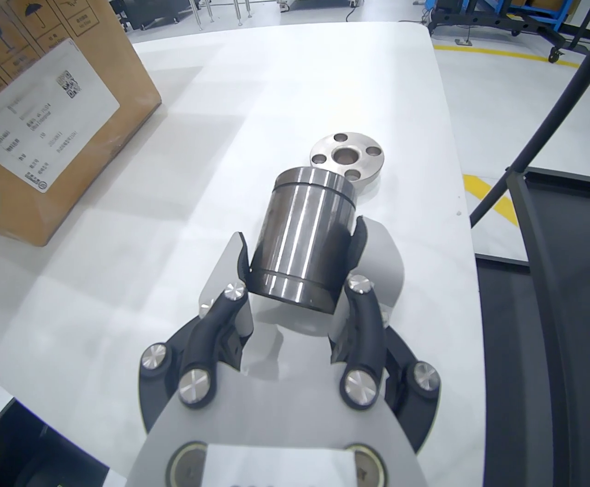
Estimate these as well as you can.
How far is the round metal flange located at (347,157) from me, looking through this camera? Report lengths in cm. Around 17.5 centimetres.
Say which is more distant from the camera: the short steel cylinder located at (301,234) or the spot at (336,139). The spot at (336,139) is further away.
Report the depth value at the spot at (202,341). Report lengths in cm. About 7.1 centimetres.
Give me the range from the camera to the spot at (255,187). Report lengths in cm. Maybe 19.9 centimetres.
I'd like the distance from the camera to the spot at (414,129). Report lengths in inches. About 8.1 inches from the camera.
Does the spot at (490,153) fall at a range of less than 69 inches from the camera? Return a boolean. true
